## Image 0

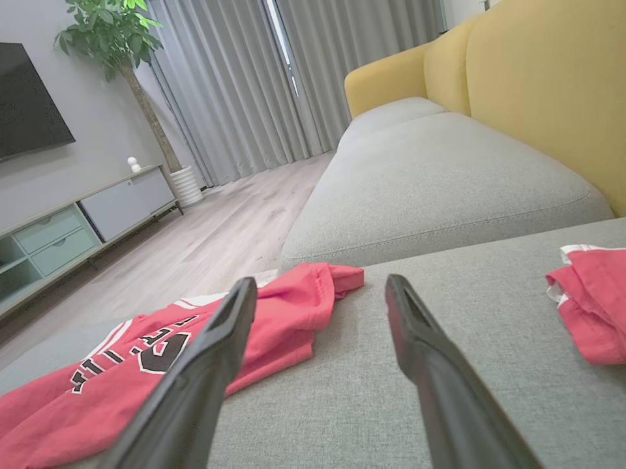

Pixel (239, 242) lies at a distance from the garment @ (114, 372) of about 1.56 meters.
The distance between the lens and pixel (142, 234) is 2.86 meters.
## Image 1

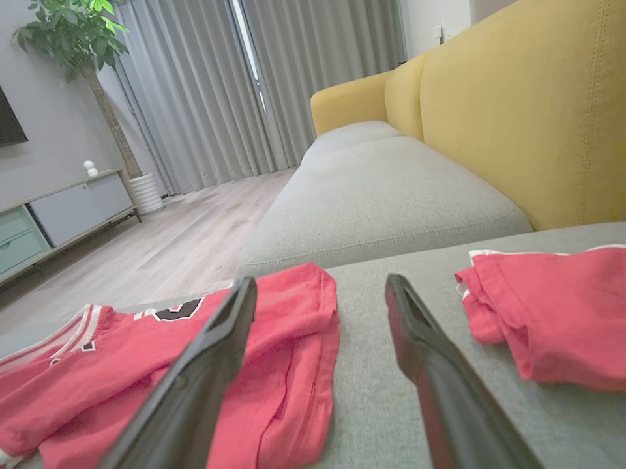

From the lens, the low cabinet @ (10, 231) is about 1.84 meters away.
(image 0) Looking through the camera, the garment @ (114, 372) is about 0.28 meters away.
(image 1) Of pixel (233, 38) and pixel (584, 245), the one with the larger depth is pixel (233, 38).
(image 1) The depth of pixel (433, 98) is 1.21 meters.
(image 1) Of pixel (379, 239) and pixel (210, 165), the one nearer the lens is pixel (379, 239).
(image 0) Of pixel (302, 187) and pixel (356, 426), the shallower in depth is pixel (356, 426).
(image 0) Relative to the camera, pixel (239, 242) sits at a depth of 1.82 meters.
